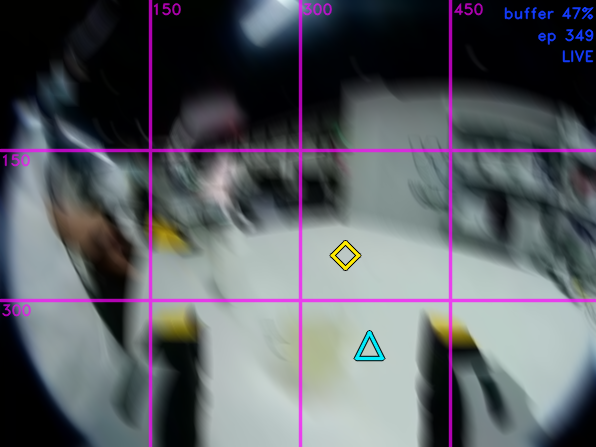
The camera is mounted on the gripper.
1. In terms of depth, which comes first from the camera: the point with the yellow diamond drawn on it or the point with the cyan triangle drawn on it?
the point with the cyan triangle drawn on it
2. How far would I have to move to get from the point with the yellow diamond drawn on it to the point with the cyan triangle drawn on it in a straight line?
0.43 m
